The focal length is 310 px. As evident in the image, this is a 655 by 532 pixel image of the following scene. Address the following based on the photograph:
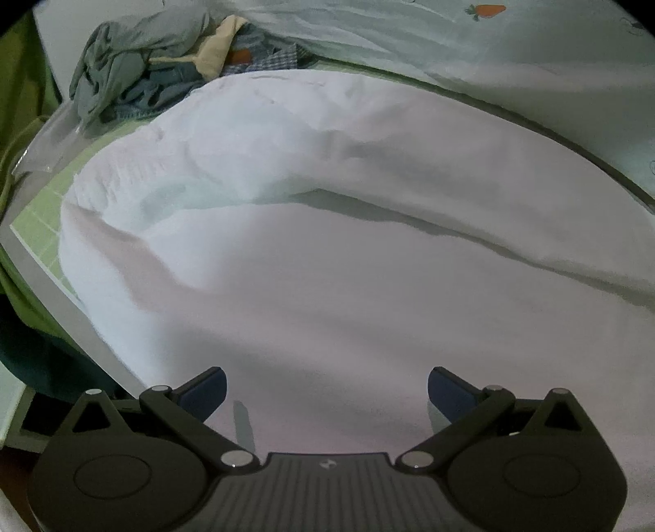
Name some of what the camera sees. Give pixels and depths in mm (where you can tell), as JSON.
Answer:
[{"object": "green grid mat", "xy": [45, 229]}, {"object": "large white garment", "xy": [328, 213], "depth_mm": 262}]

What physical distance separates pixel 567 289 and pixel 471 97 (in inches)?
17.70

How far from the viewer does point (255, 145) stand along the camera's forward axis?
0.282m

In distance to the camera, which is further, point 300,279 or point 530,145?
point 530,145

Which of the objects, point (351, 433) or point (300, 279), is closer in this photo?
point (351, 433)

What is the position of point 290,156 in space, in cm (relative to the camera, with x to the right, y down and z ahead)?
(-3.3, -13.5, 27.2)

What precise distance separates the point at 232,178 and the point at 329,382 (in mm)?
203

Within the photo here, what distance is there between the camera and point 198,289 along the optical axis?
0.728ft

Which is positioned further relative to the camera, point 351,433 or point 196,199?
point 196,199

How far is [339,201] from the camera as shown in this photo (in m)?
0.269

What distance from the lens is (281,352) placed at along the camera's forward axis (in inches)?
7.70

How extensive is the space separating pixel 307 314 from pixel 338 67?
0.565 metres

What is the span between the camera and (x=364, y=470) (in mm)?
57

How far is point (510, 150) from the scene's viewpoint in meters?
0.365

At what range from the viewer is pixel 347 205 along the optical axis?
0.877ft

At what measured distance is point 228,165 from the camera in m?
0.270

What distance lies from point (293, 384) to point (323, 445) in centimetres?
4.1

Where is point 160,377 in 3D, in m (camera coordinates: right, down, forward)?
(-0.112, 0.055, 0.184)
